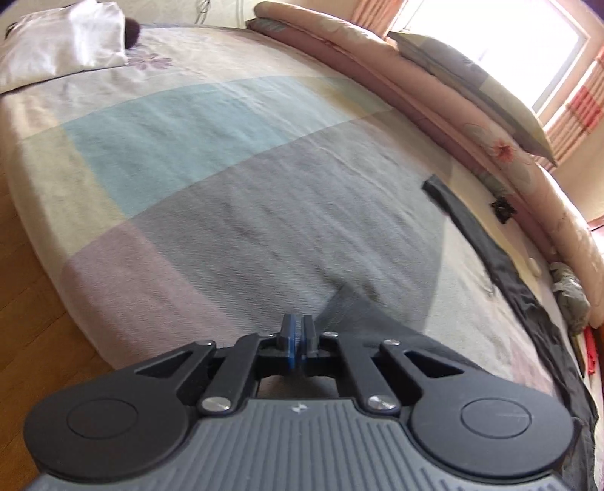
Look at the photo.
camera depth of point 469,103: 669 millimetres
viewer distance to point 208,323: 163 millimetres
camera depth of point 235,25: 1298 millimetres
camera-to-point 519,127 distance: 648 millimetres
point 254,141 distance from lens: 302 millimetres
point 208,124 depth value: 285 millimetres
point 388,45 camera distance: 717 millimetres
